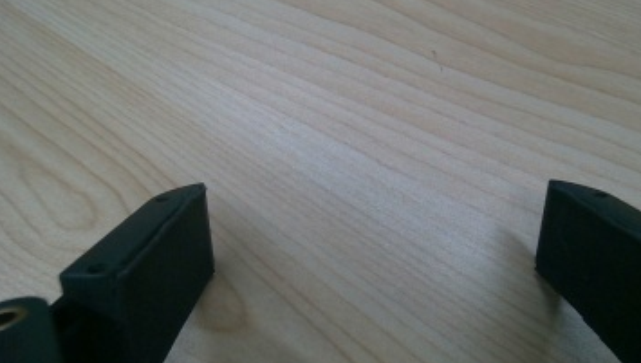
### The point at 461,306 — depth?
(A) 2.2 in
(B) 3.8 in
(B)

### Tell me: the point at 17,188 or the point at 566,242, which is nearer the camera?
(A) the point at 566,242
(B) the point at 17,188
(A)

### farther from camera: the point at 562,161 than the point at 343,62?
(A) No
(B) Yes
(A)

